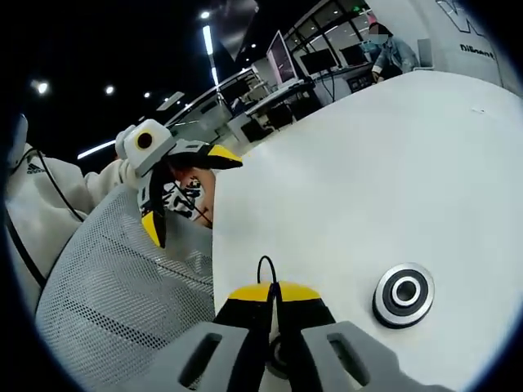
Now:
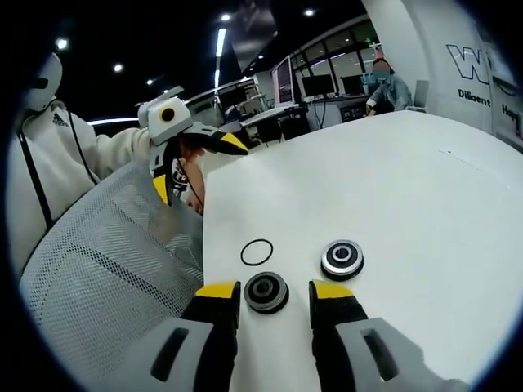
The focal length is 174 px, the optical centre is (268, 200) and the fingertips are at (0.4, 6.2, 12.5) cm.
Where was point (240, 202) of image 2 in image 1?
[252, 205]
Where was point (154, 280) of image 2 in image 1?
[157, 330]
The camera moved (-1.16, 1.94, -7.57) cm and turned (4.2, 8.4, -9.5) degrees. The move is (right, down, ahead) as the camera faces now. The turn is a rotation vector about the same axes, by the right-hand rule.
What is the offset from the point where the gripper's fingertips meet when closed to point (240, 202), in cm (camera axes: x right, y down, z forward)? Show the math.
Match in image 1: (252, 205)
Lens distortion: small
With the camera's turn undone = (252, 205) rotated by (-4.2, -8.4, 9.5) degrees = (224, 213)
Shift in x = 224 - 240 = -16 px
Pixels from centre = 224 - 268 = -44 px
Depth = (focal length * move right - pixels from centre * move ahead) / shift = (174 * (-1.16) - (-44) * (-7.57)) / (-16) = (-201.84 - 333.08) / (-16) = -534.92 / (-16) = 33.4 cm
Right of the camera = (x - centre x) * depth / focal length = (240 - 268) * 33.4 / 174 = -5.4 cm
Down from the camera = (y - centre y) * depth / focal length = (202 - 200) * 33.4 / 174 = 0.4 cm
From the fingertips = (right, down, depth) - fingertips = (-5.4, 0.4, 33.4) - (0.4, 6.2, 12.5) = (-5.8, -5.8, 20.9) cm
Between the fingers? no
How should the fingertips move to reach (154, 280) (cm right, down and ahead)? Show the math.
Match in image 1: (157, 330)
Lens distortion: too large to triangulate
Estimated depth ~ 15.9 cm
Right of the camera ~ -13.8 cm
Down from the camera ~ 9.6 cm
From the fingertips = (right, down, depth) - fingertips = (-13.8, 9.6, 15.9) - (0.4, 6.2, 12.5) = (-14.2, 3.4, 3.4) cm
Between the fingers? no
